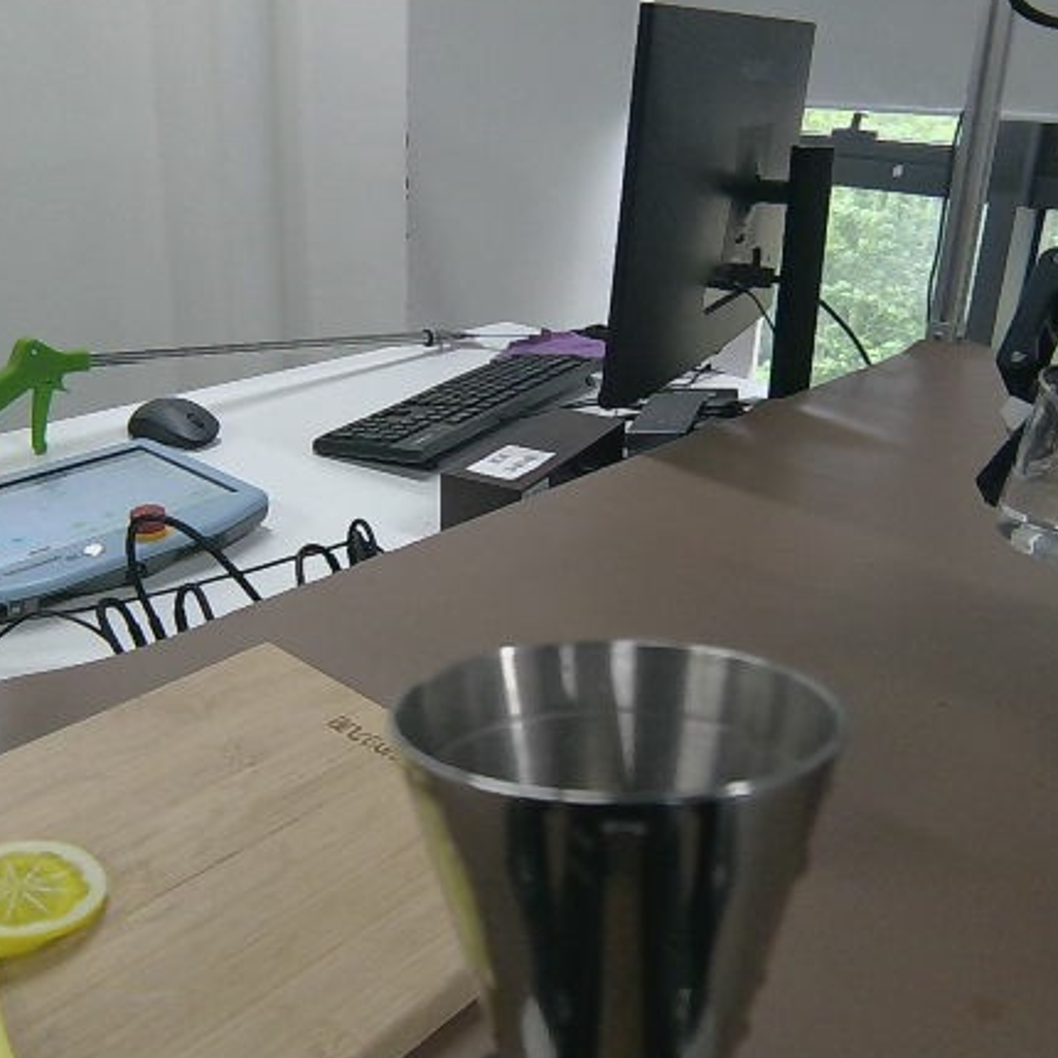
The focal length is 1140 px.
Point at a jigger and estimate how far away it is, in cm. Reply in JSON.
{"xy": [586, 933], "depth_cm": 13.0}
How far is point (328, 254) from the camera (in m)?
2.537
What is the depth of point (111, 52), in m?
2.519
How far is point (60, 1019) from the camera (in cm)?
37.1
